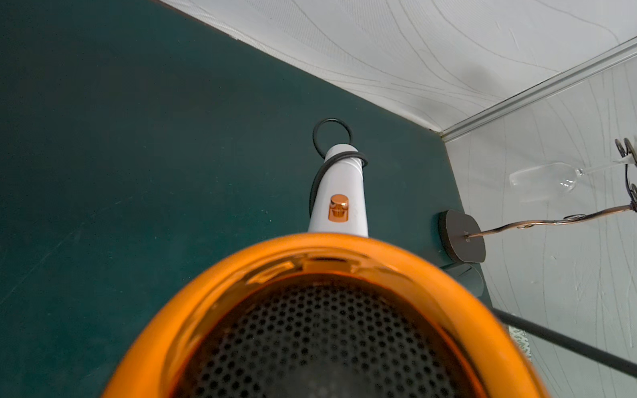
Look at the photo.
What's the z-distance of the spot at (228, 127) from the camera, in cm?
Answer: 33.9 cm
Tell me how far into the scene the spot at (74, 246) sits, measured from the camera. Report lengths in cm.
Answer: 22.1 cm
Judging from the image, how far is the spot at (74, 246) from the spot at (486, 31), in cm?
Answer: 64.0 cm
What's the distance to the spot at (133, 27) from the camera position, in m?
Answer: 0.295 m
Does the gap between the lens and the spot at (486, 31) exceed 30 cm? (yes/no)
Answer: Yes
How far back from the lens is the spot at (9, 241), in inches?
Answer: 7.8 in
